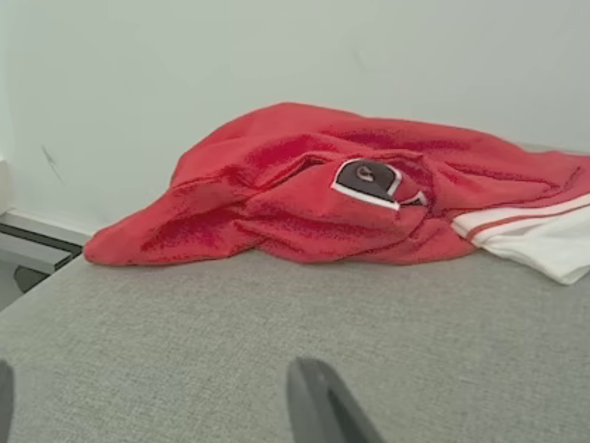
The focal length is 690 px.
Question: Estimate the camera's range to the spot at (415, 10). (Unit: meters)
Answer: 0.757 meters.

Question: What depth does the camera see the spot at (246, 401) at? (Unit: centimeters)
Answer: 28.4 centimeters.

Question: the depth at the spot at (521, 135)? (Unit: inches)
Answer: 29.8 inches.

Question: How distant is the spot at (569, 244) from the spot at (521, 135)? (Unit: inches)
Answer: 15.7 inches.

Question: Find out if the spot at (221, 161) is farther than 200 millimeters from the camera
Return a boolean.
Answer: True

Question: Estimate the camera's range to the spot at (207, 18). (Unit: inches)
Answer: 32.8 inches.

